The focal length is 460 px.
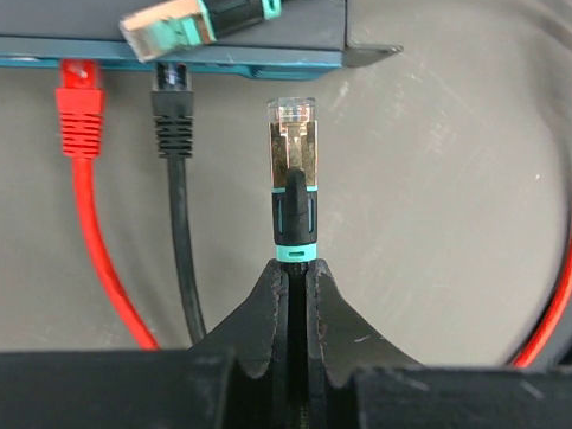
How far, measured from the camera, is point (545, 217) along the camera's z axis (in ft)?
0.729

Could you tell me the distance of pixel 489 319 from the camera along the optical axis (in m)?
0.225

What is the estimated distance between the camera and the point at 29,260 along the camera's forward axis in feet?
0.584

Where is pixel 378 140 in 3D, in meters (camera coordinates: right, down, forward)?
(0.040, -0.032, 0.200)

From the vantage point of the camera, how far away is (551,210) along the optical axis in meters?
0.222

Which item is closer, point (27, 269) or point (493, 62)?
point (27, 269)

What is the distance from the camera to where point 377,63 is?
0.195 m

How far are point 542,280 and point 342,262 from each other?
0.107 m

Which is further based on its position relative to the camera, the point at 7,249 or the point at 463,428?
the point at 7,249

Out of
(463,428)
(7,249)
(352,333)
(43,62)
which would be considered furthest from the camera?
(7,249)

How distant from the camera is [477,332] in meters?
0.225

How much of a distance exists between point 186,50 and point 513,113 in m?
0.153

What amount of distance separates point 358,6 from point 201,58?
0.271ft

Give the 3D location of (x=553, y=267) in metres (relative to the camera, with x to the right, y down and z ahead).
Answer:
(0.134, 0.026, 0.228)

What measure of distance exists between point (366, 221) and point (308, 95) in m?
0.060

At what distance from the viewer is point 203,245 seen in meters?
0.191

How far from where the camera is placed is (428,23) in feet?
0.642

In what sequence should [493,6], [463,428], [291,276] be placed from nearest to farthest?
[463,428]
[291,276]
[493,6]

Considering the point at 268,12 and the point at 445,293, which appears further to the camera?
the point at 445,293

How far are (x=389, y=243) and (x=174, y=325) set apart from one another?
10.0cm

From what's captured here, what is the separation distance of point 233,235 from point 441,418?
16.5cm

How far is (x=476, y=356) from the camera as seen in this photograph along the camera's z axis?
226 mm

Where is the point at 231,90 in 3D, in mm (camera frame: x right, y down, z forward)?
(-22, -50, 185)
